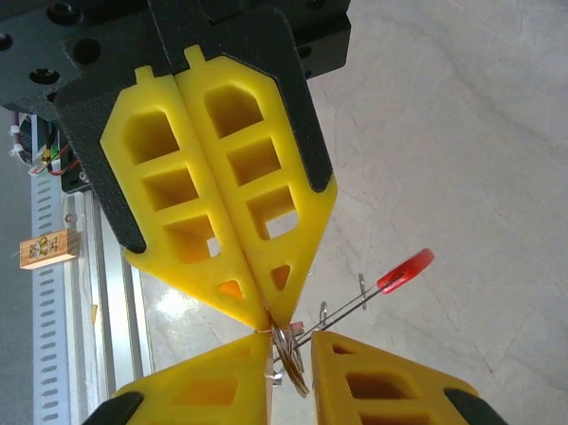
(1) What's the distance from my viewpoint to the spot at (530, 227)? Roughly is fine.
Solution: About 0.30 metres
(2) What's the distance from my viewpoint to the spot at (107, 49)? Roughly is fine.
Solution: About 0.08 metres
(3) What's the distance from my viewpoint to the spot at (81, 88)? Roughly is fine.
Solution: About 0.08 metres
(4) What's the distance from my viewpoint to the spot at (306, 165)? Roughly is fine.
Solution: About 0.08 metres
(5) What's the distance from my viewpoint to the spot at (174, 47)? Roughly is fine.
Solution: About 0.08 metres
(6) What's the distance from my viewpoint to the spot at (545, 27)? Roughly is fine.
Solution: About 0.34 metres
